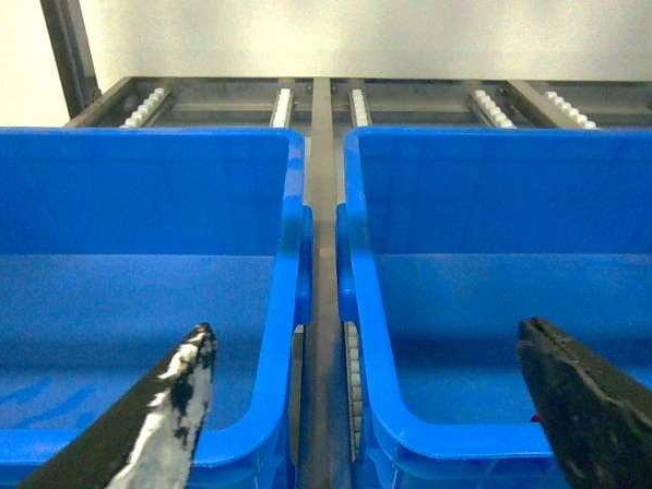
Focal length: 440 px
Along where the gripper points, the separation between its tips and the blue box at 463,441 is 3.8 cm.
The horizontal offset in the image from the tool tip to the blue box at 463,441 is 4.6 cm to the right.
